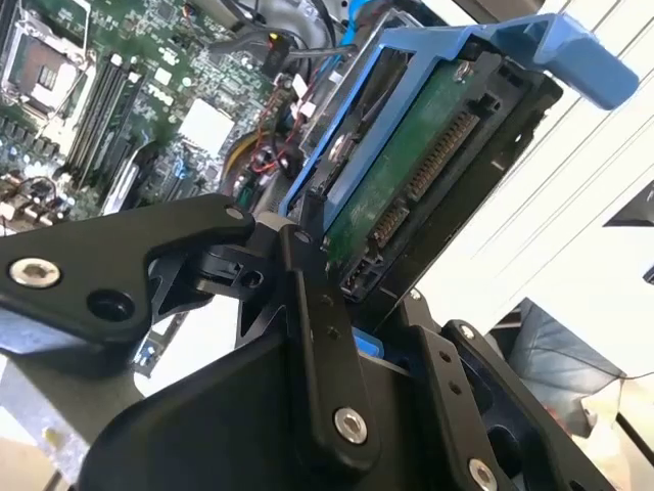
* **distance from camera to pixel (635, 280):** 61.1 centimeters
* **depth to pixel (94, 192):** 47.3 centimeters
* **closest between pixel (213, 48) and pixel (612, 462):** pixel (213, 48)
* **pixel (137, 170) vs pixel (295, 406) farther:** pixel (137, 170)
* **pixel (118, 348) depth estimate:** 6.4 centimeters
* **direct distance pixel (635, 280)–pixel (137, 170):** 70.5 centimeters
